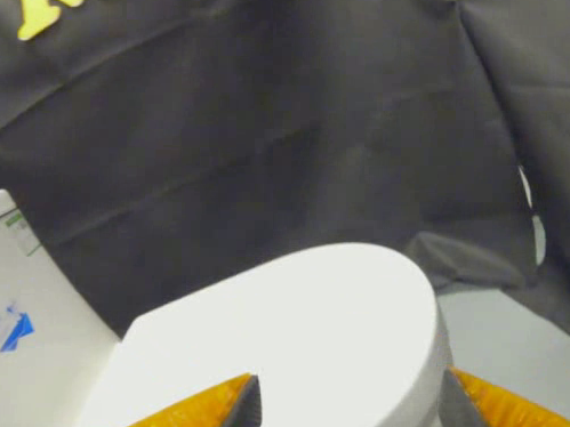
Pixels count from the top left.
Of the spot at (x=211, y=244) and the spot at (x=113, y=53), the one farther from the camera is the spot at (x=211, y=244).
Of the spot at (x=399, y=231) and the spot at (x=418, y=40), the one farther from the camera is the spot at (x=399, y=231).
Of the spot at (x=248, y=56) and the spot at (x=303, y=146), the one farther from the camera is the spot at (x=303, y=146).
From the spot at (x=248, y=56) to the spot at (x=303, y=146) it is 31.0 centimetres.
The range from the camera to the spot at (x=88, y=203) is 92.1 centimetres.
